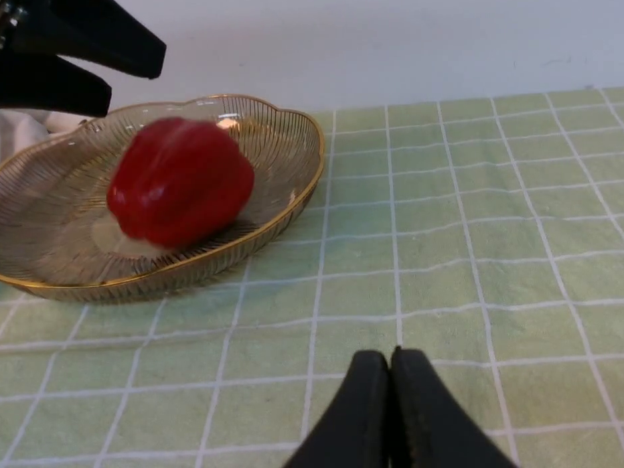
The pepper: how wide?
Something like 9.2 cm.
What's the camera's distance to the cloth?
Maybe 40.9 cm.
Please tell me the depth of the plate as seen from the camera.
It's roughly 46.5 cm from the lens.
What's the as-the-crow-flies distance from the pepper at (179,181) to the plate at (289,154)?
Around 11.8 cm.
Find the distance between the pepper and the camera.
Looks like 36.4 cm.
